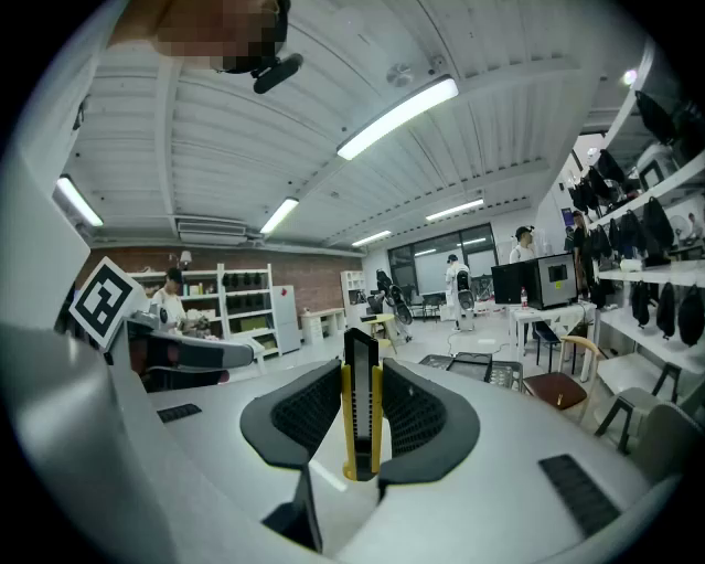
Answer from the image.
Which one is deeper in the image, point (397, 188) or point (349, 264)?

Point (349, 264)

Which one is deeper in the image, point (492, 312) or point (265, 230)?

Point (492, 312)

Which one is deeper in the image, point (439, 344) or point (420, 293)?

Point (420, 293)

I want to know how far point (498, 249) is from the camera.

About 346 centimeters

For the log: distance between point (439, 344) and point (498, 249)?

About 309 centimeters

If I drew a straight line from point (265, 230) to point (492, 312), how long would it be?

About 541 centimeters

